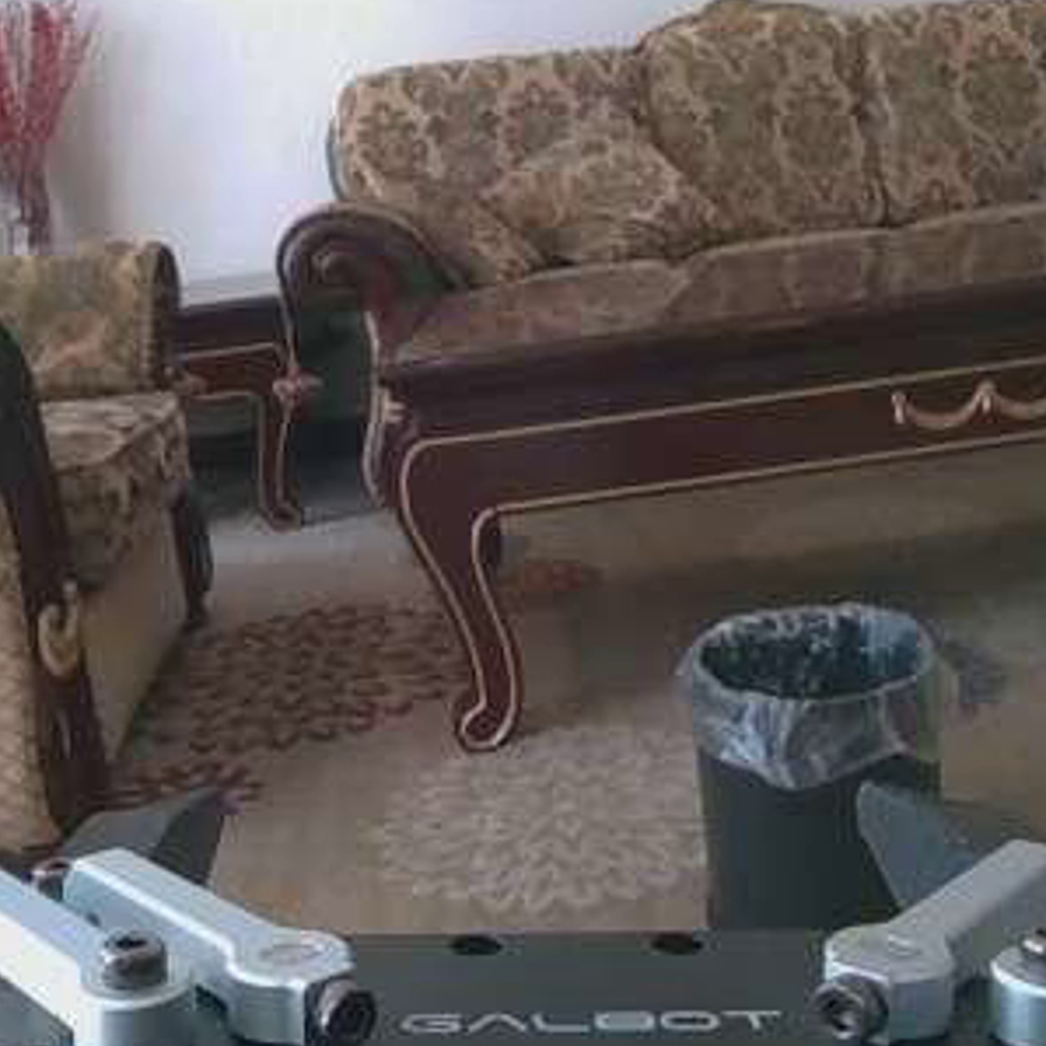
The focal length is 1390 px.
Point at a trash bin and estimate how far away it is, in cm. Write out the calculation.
Pixel: (813, 704)
Edges: (701, 776), (938, 760)
Apparent size = sqrt((938 - 701)**2 + (776 - 760)**2) = 238 px
Physical size ~ 20.2 cm
Depth = focal length * physical size / apparent size = 1390 * 20.2 / 238 = 118.0 cm
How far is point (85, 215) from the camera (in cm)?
360.8
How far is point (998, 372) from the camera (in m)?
1.681
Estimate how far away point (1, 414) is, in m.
1.460
